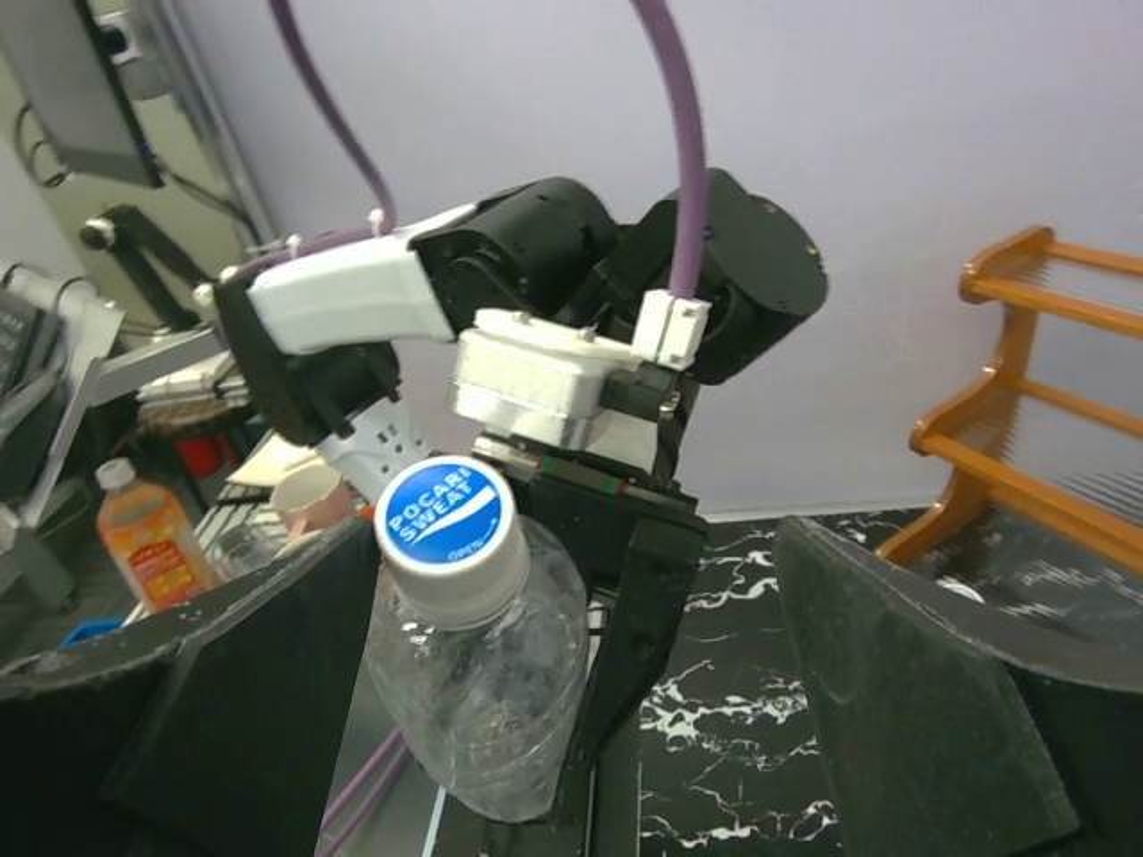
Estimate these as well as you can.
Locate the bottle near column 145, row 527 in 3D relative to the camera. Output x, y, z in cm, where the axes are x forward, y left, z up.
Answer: (74.5, 46.6, -9.8)
